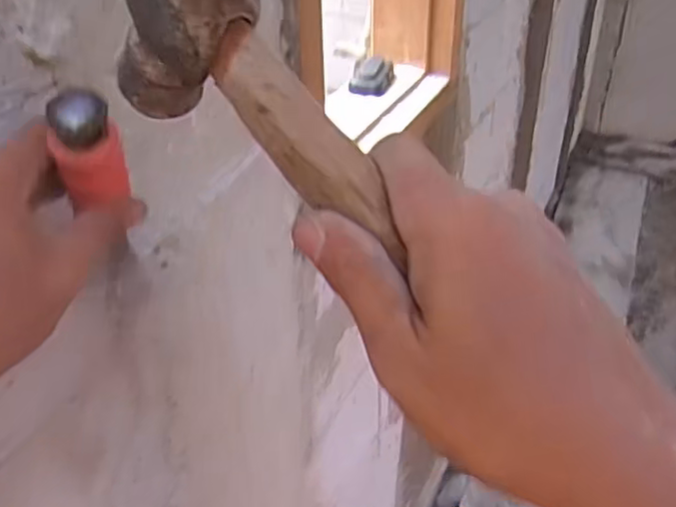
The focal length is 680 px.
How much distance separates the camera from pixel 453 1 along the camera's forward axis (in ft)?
3.15

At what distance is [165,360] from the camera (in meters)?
0.54

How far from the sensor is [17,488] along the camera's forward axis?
1.434 ft

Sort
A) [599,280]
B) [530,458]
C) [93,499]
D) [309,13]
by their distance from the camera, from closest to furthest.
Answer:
1. [530,458]
2. [93,499]
3. [309,13]
4. [599,280]

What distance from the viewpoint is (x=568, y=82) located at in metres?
2.35

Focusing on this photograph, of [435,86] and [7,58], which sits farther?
[435,86]

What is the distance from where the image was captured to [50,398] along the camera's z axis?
0.44m

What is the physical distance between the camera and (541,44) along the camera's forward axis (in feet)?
5.38

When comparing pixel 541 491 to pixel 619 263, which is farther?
pixel 619 263

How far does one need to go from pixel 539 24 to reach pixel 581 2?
77.9cm

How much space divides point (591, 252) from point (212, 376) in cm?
202.8

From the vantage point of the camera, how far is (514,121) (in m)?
1.64

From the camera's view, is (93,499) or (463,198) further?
(93,499)

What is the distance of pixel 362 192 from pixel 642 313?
220.8 centimetres

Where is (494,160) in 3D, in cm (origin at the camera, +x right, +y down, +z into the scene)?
(36.2, -21.5, 157.2)

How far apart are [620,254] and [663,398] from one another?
2322 mm

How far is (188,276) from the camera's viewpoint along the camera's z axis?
1.734 feet

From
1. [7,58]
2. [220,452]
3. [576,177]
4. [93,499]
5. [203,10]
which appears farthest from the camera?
[576,177]

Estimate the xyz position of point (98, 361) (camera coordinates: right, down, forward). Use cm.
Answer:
(-16.8, 7.6, 47.4)

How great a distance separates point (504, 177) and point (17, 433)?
1.41 metres

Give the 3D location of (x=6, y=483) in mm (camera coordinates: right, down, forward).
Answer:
(-209, 145, 427)

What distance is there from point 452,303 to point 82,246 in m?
0.20

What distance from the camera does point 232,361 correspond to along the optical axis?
0.62 metres
